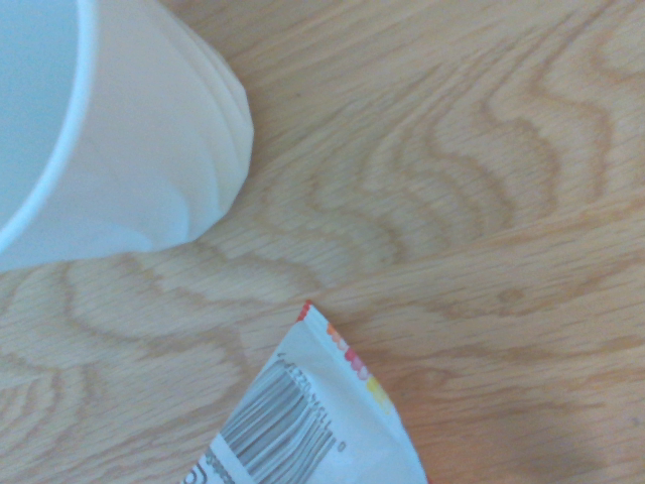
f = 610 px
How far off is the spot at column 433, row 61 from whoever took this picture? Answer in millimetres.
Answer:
176
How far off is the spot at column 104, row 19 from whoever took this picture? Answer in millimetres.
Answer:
109
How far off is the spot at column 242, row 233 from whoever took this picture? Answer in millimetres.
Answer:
192
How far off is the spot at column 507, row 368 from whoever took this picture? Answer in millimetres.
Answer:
166
